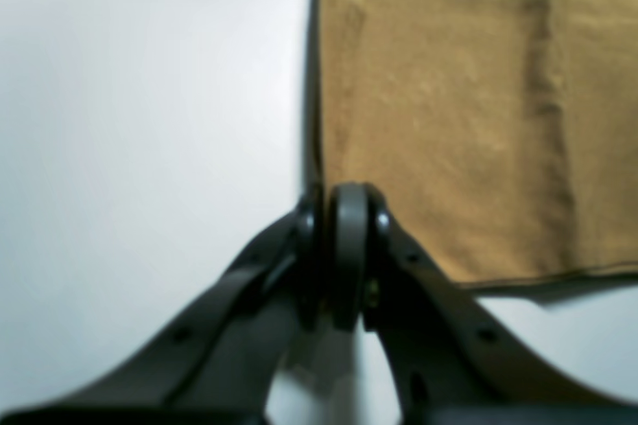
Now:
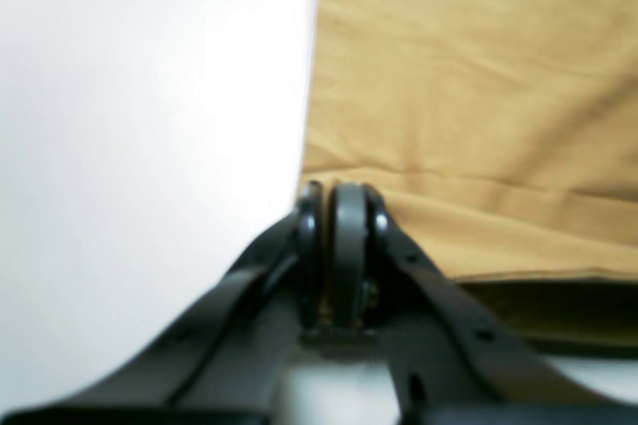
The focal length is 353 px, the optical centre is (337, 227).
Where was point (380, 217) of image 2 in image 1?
on the gripper
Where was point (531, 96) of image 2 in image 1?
out of view
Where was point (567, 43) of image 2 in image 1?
out of view
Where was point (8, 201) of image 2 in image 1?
out of view
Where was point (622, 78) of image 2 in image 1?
out of view
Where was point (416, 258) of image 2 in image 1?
on the gripper
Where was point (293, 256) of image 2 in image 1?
on the gripper
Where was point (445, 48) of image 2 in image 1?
out of view
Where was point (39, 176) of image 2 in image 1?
out of view
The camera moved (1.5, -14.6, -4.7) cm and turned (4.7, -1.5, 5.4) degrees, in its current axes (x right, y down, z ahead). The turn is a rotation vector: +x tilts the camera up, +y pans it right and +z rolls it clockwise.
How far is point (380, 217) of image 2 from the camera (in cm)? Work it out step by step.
In image 1: it moves with the camera, so can't triangulate
Depth by eye ≈ 10.0 cm
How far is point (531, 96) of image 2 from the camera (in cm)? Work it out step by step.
In image 1: out of view, so can't triangulate
Depth by eye ≈ 21.6 cm
